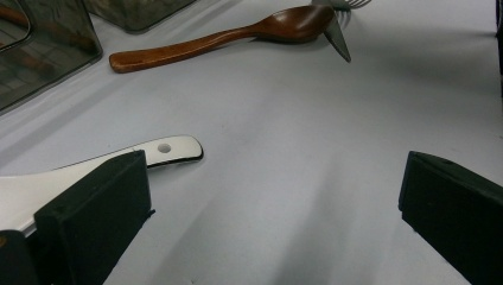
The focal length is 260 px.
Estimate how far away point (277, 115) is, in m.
0.17
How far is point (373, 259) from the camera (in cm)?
11.9
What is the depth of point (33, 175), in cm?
11.5
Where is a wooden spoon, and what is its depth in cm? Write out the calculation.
Pixel: (294, 25)
Edge pixels: (109, 57), (331, 19)
Apparent span = √((331 − 109)² + (57 − 19)²) = 225 px
Real span ≈ 17.3 cm
Distance = focal length × real span ÷ apparent span = 260 × 17.3 ÷ 225 = 20.0 cm
